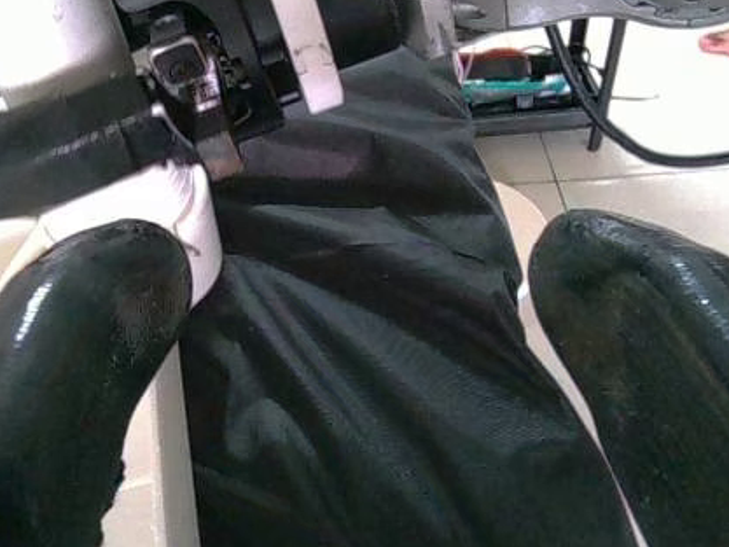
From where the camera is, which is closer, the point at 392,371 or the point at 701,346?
the point at 701,346

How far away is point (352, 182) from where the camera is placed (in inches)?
13.43

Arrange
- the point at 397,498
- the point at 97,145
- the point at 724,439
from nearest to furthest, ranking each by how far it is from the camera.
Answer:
the point at 724,439 < the point at 97,145 < the point at 397,498

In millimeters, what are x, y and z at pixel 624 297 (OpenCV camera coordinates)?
(29, 3, 81)

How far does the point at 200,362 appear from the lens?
0.292m

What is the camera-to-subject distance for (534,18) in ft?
0.577

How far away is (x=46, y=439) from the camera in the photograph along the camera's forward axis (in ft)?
0.206

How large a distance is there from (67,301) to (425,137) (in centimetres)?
29.5

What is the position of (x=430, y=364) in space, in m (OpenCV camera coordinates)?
(0.026, 0.036, 0.289)

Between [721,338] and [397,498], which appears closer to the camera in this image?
[721,338]

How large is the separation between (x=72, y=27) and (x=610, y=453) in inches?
5.50

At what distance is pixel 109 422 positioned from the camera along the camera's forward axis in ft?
0.245

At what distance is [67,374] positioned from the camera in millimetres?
67

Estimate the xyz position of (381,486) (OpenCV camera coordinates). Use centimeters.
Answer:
(0.6, 7.6, 26.2)

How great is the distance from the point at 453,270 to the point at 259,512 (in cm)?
12.7

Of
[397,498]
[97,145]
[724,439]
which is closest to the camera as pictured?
[724,439]

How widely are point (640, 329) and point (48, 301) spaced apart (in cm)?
6.2

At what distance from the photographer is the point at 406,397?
282 mm

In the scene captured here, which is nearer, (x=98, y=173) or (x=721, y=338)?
(x=721, y=338)

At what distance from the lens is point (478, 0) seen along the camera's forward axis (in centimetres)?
17.2

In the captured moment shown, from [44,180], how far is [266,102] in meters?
0.057

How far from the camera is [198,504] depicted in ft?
0.836

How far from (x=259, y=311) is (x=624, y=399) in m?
0.232
